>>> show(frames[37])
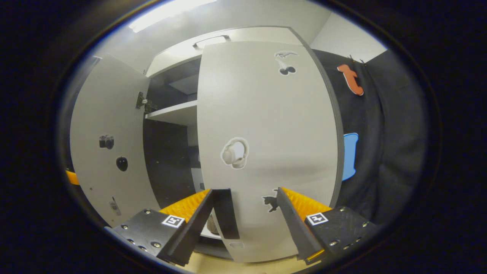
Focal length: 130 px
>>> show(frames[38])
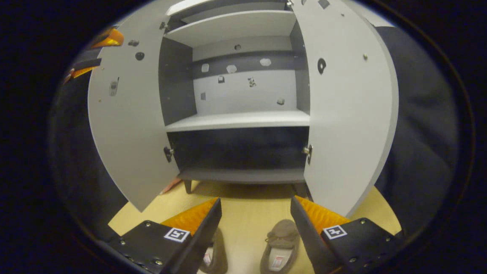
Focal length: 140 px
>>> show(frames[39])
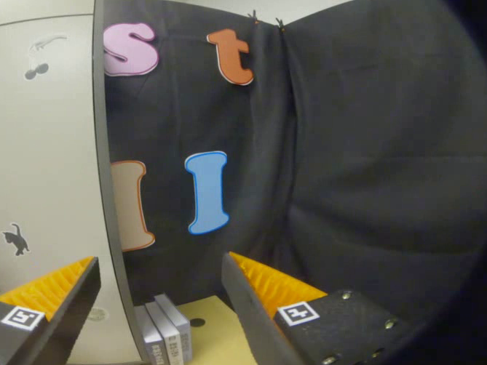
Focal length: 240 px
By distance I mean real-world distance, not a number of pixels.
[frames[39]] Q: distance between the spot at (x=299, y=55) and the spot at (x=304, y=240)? 87.2cm
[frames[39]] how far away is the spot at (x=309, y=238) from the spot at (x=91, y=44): 95.5cm
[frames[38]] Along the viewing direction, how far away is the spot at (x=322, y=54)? 19.9cm
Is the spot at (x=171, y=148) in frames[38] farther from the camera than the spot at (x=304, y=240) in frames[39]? no
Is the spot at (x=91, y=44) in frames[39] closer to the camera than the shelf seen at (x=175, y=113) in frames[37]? yes
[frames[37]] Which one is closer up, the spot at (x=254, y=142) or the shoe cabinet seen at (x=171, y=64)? the spot at (x=254, y=142)
